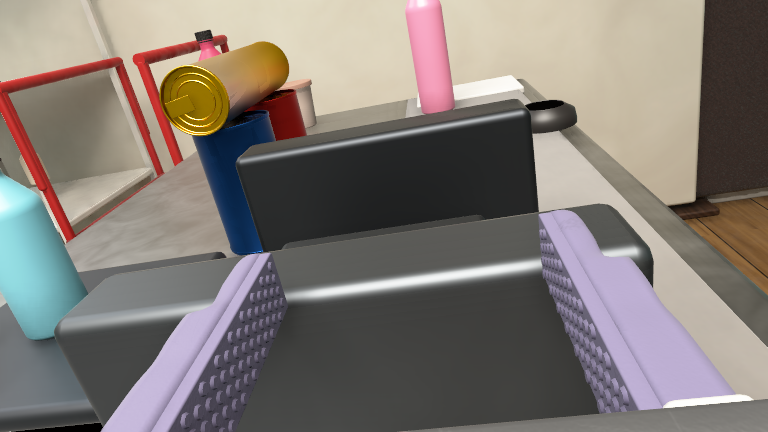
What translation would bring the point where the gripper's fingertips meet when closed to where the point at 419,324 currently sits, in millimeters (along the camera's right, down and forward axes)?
(5, 20, 9)

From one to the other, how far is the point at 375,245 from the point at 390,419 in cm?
6.1

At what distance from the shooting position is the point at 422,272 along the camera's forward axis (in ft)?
0.521

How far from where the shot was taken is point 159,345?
172 mm

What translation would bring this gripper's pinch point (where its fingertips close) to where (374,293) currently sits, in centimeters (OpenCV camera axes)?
(-0.9, 1.0, 0.7)

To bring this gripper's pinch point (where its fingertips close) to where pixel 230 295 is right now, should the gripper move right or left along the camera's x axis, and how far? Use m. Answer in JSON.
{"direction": "left", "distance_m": 0.046}

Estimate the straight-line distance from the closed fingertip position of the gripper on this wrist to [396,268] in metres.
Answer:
0.012

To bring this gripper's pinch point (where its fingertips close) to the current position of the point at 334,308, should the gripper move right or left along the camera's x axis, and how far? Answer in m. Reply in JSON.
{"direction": "left", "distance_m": 0.022}

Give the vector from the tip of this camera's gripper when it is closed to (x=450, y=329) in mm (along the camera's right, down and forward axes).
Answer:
(15, 22, 9)

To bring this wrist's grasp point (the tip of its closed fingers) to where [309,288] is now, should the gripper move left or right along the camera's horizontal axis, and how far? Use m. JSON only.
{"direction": "left", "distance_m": 0.030}

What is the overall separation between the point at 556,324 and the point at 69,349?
0.163 meters

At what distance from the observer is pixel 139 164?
200.4 cm

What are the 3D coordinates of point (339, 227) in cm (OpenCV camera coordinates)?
(-3.1, 0.8, 36.0)

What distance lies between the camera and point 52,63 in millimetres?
1866

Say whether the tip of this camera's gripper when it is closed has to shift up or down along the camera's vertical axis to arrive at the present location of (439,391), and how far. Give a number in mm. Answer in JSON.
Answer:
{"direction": "down", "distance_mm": 45}

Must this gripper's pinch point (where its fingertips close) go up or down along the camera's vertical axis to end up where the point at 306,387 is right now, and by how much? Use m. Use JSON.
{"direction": "down", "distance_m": 0.045}

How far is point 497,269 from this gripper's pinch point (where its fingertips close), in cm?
2.8

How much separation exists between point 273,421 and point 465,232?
9.6 centimetres

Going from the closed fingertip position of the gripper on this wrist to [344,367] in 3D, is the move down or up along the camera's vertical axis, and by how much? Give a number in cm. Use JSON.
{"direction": "down", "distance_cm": 3.7}

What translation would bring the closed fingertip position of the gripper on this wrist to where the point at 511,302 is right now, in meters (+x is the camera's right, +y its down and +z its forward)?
(0.032, 0.013, 0.004)
